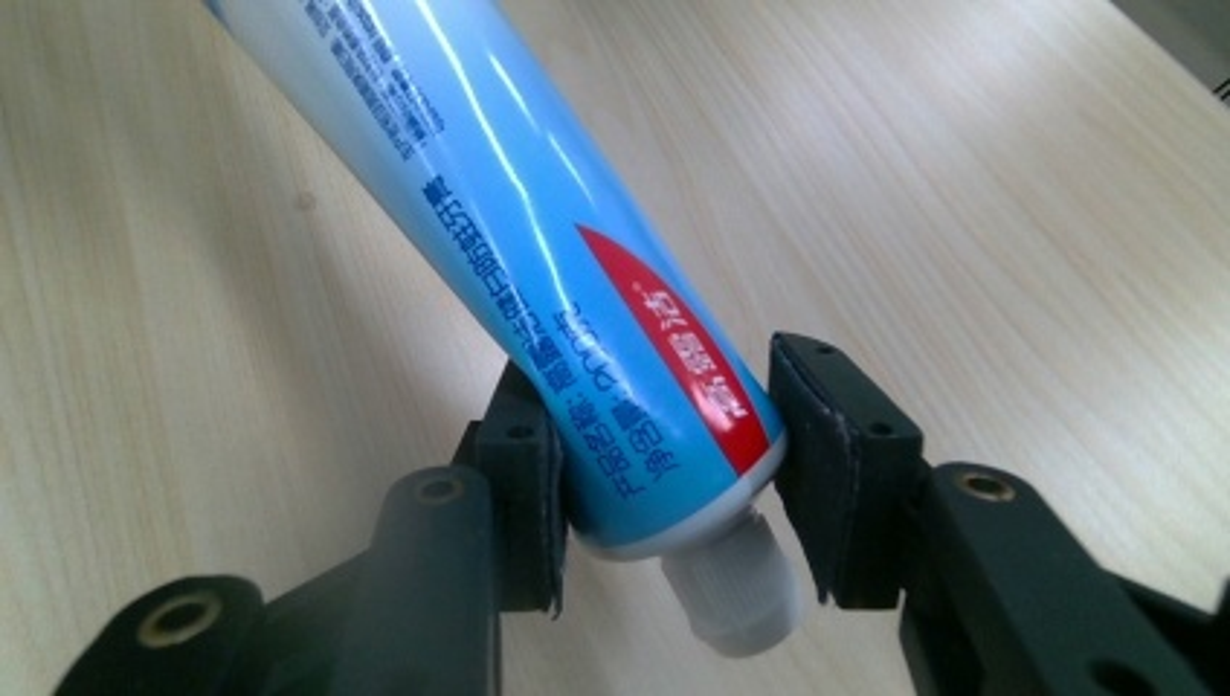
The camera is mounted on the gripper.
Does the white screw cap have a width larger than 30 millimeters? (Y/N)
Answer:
N
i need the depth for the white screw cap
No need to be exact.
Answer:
86 millimeters
